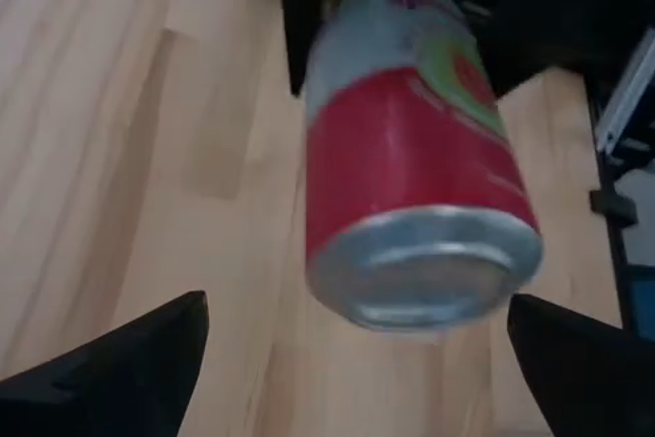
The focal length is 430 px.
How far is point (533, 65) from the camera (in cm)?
15.4
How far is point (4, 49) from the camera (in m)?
0.328
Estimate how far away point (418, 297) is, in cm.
12.1
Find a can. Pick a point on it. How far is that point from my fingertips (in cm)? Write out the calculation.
Where the fingertips would meet: pixel (370, 317), depth: about 11.0 cm
Can: pixel (426, 249), depth: about 10.2 cm
Ahead = object depth - fingertip depth = 10.2 - 11.0 = -0.8 cm
Right of the fingertips: about 1.3 cm
Down from the fingertips: about -1.7 cm
Straight-line distance = sqrt(ahead^2 + right^2 + down^2) = sqrt((-0.8)^2 + 1.3^2 + (-1.7)^2) = 2.3 cm
